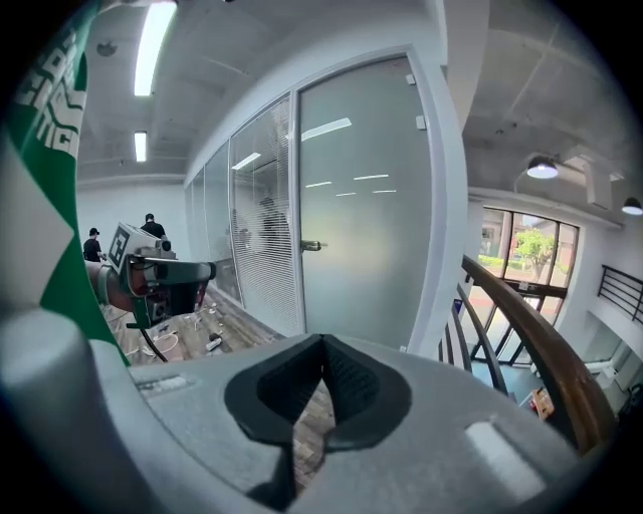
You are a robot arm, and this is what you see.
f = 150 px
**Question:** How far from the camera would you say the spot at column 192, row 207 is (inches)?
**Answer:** 98.8 in.

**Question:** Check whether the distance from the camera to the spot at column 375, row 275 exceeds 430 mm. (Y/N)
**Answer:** Y.

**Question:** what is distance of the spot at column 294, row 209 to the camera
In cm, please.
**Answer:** 105.5 cm.

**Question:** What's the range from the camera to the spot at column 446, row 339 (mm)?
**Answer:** 806 mm.

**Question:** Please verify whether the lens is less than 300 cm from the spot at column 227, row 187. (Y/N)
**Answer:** Y.

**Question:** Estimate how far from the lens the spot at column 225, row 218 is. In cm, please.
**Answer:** 168.5 cm.

